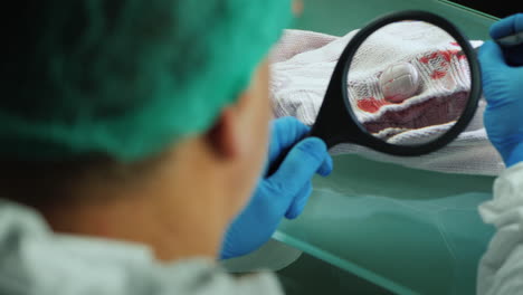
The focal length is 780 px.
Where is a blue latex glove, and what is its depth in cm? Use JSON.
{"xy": [278, 188], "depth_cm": 52.5}
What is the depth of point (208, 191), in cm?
35.6
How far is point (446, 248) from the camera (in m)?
0.584
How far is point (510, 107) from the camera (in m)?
0.544
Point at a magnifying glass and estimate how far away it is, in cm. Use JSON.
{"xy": [401, 86], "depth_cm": 59.5}
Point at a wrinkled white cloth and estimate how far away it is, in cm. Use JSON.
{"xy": [384, 51], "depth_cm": 61.5}
